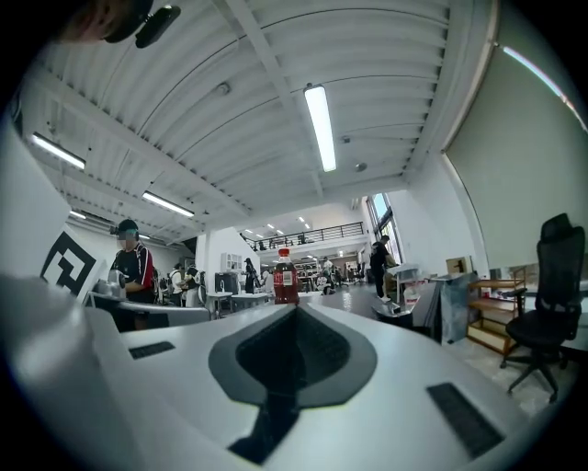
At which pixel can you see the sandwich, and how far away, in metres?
not found
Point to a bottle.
(284, 280)
